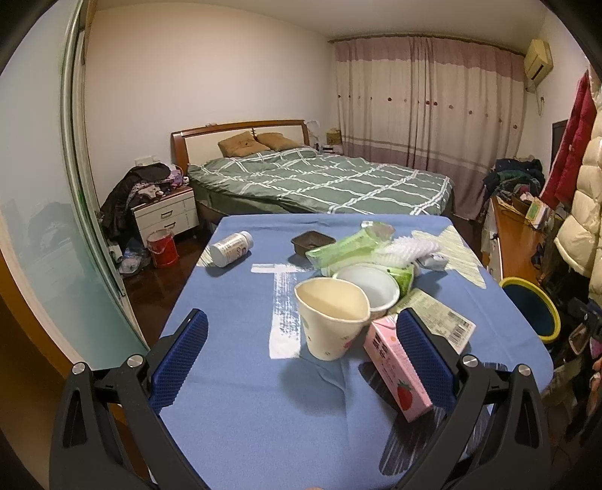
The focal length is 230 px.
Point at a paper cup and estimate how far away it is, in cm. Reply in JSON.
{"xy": [333, 307], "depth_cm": 26.4}
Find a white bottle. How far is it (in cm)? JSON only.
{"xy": [235, 245], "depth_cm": 42.4}
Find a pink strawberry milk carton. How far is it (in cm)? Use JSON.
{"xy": [383, 348], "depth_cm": 22.1}
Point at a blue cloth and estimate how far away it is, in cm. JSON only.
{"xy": [254, 421], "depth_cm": 18.7}
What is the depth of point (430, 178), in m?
1.810
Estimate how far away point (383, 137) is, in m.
2.881
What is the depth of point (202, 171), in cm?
193.9
